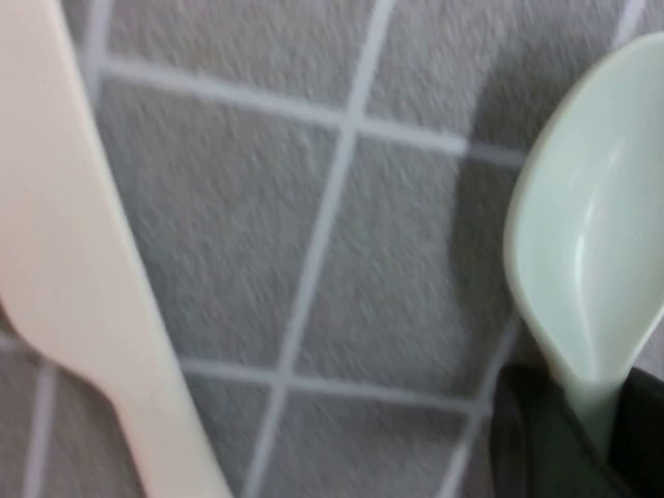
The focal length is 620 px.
Which object, the surface at (x=472, y=365) or the surface at (x=319, y=42), has more distance to the camera?
The surface at (x=472, y=365).
Which object, the surface at (x=372, y=64) or the surface at (x=273, y=448), has more distance to the camera?
The surface at (x=273, y=448).
Estimate, in the real 3D scene, the distance from the surface at (x=145, y=448) to the surface at (x=328, y=238). A rough figure will do.
5 cm.
How far back from the lens is the surface at (x=328, y=238)? A rough figure will do.
11 cm.
From the surface at (x=372, y=64), how far is the surface at (x=273, y=448)? A rough figure will do.
7 cm.
Report the depth value at the surface at (x=605, y=214). A rough figure will do.
11 cm.
Need depth of the surface at (x=145, y=448) from the camera. A rough figure will do.
11 cm.
